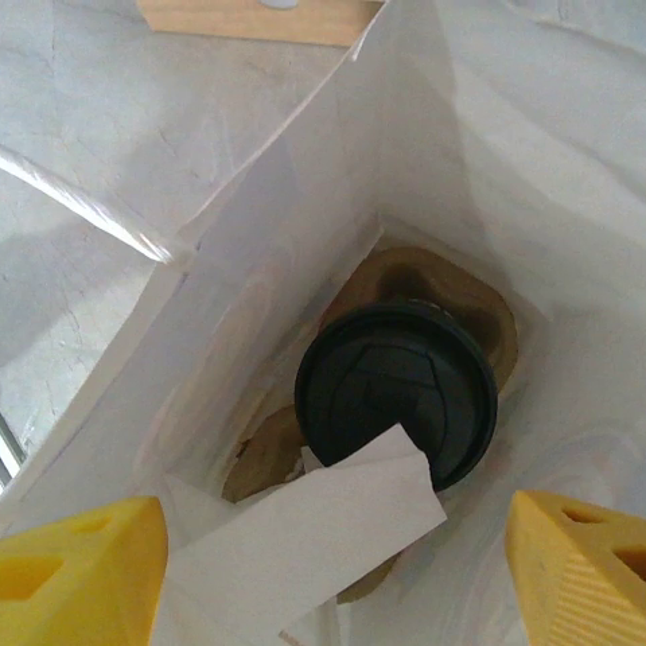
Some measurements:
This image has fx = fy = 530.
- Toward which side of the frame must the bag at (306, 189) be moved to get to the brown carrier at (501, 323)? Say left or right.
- Right
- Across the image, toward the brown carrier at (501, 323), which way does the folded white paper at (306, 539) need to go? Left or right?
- Right
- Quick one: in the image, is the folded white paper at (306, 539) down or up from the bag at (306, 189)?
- Down
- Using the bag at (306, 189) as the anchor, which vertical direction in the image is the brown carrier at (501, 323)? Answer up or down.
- Down
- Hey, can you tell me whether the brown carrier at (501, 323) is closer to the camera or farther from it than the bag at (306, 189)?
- Farther
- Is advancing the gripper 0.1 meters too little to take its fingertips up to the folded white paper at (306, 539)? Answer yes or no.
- No
